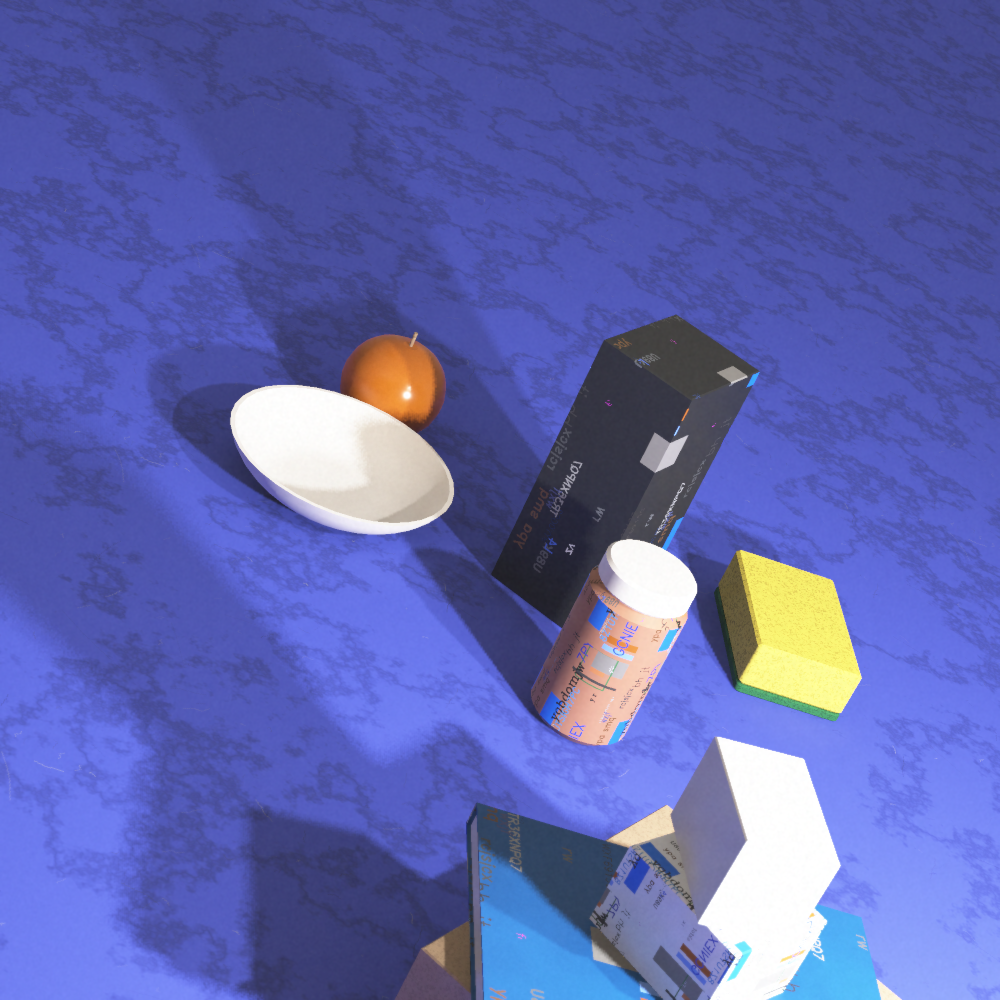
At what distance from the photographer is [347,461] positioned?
4.765 ft

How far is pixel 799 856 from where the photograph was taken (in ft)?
3.135

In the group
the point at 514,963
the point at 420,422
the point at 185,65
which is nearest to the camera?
the point at 514,963

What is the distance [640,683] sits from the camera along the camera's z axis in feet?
4.190

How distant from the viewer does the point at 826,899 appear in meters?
1.269

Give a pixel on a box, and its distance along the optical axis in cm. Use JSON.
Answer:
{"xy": [753, 841], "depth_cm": 94.9}

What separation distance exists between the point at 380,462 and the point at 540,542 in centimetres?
13.2

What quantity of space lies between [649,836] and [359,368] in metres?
0.466

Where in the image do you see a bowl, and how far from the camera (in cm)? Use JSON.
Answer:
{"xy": [340, 460], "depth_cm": 145.0}

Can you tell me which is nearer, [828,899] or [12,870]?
[12,870]

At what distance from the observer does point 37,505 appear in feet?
4.213

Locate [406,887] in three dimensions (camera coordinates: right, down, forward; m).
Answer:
(-0.047, 0.194, 1.135)

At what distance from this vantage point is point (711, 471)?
1656 mm

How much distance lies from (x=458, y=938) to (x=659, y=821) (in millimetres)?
168

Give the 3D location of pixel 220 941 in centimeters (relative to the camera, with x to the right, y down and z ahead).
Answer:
(-13.0, 20.5, 105.2)

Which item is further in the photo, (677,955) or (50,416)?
(50,416)

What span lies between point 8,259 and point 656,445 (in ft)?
1.548

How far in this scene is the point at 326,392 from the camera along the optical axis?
57.48 inches

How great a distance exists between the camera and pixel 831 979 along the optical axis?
3.464 ft
